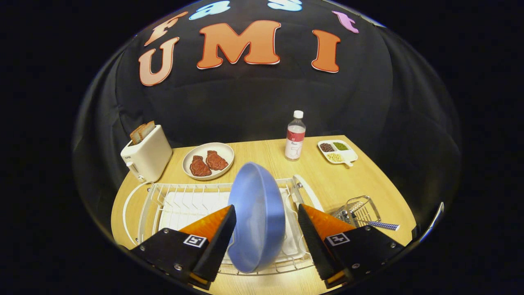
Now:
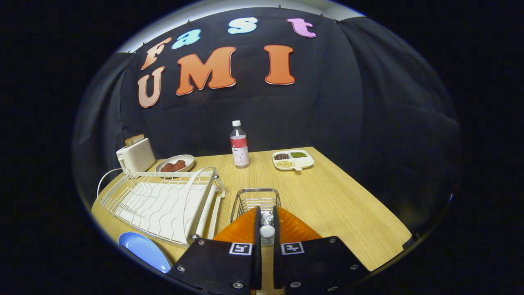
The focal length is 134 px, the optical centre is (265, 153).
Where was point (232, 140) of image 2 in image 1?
[292, 133]
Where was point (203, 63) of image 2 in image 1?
[238, 34]
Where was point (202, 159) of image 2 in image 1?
[238, 149]
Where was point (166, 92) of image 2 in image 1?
[181, 66]
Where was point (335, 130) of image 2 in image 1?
[363, 122]
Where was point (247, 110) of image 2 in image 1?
[288, 92]
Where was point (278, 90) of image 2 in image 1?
[321, 76]
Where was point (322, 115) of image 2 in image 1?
[355, 107]
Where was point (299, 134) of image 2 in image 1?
[333, 122]
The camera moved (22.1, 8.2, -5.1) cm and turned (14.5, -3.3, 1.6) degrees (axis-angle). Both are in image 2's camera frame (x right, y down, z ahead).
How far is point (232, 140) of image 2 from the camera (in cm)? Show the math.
In image 1: (292, 133)
Lens distortion: small
With the camera's turn undone = (292, 133) rotated by (-14.5, 3.3, -1.6) degrees = (300, 166)
Disparity in x = 300 - 232 = 68 px
Pixels from centre = 300 - 265 = 35 px
Depth = (focal length * move right - pixels from centre * move ahead) / disparity = (134 * 22.1 - 35 * (-5.1)) / 68 = (2961.4 - (-178.5)) / 68 = 3139.9 / 68 = 46.2 cm
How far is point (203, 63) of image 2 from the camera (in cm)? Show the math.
In image 1: (238, 34)
Lens distortion: too large to triangulate
Depth ≈ 49.8 cm
